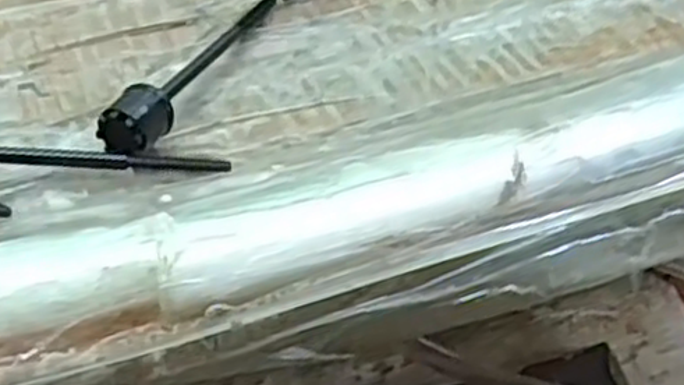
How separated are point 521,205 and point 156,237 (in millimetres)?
89

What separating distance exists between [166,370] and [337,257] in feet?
0.149

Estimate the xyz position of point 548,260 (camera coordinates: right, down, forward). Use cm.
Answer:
(5.1, 1.7, 24.0)

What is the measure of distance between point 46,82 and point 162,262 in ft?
0.313

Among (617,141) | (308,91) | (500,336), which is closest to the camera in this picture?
(617,141)

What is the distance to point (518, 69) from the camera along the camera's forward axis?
291 mm

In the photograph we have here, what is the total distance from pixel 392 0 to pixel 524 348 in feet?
0.406

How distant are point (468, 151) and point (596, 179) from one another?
3.4cm

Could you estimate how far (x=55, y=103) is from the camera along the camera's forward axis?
0.864 ft

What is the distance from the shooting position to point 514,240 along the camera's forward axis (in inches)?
9.23

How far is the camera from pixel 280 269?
0.692ft

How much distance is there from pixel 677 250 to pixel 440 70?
84 mm

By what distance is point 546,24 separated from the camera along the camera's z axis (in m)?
0.309

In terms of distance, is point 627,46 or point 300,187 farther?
point 627,46

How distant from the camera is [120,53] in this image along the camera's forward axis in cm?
28.3

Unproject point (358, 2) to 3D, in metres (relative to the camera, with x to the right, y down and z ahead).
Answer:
(0.005, -0.061, 0.312)

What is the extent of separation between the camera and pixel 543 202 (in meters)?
0.237

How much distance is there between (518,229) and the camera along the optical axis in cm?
23.5

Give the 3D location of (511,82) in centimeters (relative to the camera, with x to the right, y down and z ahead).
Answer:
(5.0, -3.2, 28.6)

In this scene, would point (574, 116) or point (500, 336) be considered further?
point (500, 336)

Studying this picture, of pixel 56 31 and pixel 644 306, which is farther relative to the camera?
pixel 644 306

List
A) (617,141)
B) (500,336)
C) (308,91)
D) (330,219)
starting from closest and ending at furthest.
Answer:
(330,219), (617,141), (308,91), (500,336)

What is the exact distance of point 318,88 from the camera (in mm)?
278
